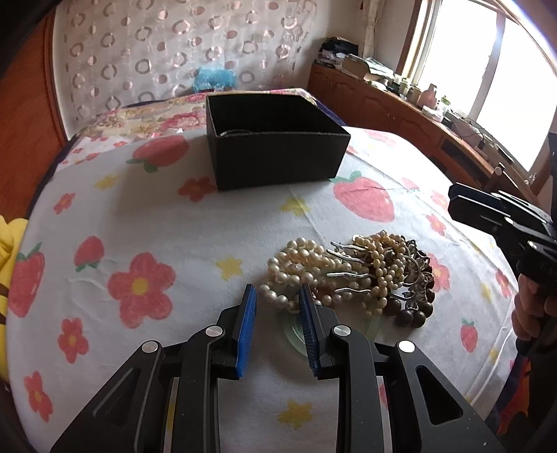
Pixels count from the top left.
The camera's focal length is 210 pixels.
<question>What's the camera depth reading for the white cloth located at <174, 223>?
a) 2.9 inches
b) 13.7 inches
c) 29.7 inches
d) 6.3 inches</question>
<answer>d)</answer>
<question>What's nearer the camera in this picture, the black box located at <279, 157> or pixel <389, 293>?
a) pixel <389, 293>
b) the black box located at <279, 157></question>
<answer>a)</answer>
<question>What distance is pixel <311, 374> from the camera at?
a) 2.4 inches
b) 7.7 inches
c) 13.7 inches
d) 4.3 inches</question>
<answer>d)</answer>
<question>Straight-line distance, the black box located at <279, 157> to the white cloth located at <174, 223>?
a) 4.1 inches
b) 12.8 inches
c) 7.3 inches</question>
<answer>a)</answer>
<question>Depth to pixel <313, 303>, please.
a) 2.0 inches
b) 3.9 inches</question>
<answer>b)</answer>
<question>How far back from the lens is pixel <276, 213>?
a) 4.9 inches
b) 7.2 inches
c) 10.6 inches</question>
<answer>b)</answer>
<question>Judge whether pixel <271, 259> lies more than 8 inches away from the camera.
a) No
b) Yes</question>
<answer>a)</answer>
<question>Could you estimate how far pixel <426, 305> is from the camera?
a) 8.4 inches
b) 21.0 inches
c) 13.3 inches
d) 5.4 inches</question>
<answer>d)</answer>
